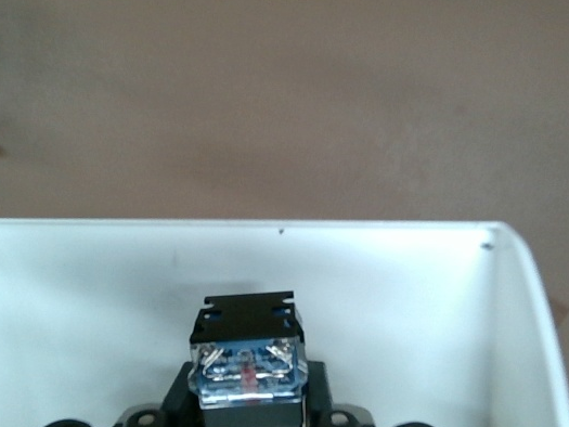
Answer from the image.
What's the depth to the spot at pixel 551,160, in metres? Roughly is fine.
Roughly 0.38 metres from the viewpoint.
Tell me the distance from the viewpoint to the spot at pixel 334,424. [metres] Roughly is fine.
About 0.11 metres.
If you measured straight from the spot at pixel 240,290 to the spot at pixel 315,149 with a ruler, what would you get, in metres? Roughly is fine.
About 0.23 metres apart.
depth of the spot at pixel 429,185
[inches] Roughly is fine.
Maybe 15 inches.
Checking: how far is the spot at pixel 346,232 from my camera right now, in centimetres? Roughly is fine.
19 centimetres, roughly.
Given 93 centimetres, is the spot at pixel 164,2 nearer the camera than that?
yep
